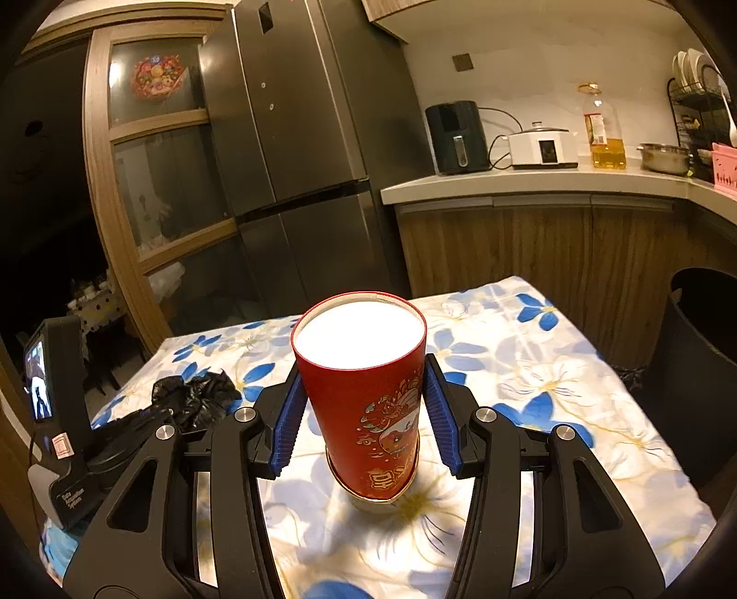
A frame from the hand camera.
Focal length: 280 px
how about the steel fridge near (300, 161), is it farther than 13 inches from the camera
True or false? true
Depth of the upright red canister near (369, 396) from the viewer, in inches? That's 3.5 inches.
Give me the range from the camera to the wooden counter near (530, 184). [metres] 0.597 metres from the camera.
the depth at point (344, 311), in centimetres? I'd estimate 11.8 centimetres.
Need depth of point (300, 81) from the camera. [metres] Its depth is about 0.661 metres.
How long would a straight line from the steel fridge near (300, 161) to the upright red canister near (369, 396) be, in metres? About 0.876 metres apart.
